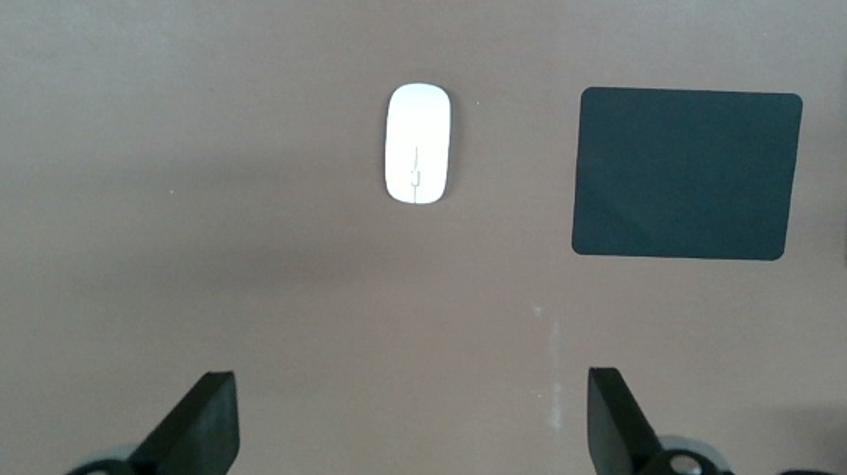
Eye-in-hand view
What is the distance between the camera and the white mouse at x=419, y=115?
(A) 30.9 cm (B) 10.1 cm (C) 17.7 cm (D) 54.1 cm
D
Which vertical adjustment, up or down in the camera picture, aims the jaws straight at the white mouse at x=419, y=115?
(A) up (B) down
A
